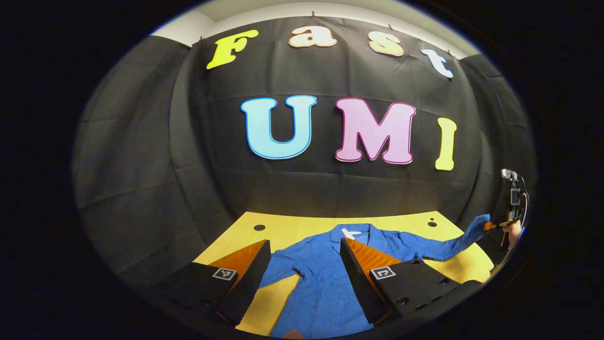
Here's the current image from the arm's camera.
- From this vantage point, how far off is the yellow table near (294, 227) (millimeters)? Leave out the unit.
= 677
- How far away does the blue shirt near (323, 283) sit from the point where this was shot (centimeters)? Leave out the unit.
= 32.8
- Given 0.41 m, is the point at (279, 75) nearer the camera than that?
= no
